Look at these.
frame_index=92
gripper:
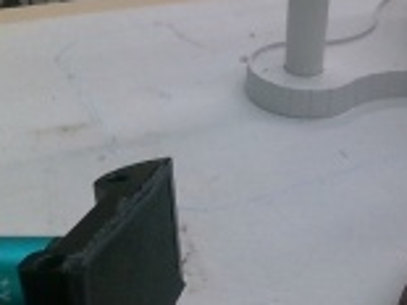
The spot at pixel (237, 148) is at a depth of 10.3 inches.
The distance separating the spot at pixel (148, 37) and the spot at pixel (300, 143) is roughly 5.3 inches.
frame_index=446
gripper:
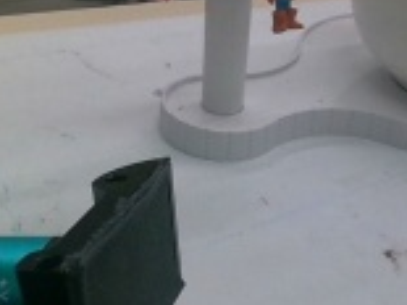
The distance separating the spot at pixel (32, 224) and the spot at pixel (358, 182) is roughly 5.4 inches.
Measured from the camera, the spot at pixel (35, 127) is 11.2 inches away.
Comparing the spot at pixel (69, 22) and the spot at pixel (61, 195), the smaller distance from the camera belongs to the spot at pixel (61, 195).
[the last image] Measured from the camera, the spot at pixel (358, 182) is 10.1 inches away.
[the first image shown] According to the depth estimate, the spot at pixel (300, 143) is 10.4 inches from the camera.
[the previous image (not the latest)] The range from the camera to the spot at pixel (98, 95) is 11.9 inches.
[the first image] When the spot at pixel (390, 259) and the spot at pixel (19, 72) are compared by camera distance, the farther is the spot at pixel (19, 72).
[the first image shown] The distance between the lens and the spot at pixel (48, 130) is 10.9 inches.
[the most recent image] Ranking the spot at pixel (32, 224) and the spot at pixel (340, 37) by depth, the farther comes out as the spot at pixel (340, 37).
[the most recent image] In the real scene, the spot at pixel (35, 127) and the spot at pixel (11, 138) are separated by 0.5 inches, point to point.
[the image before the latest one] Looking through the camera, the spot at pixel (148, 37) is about 14.0 inches away.
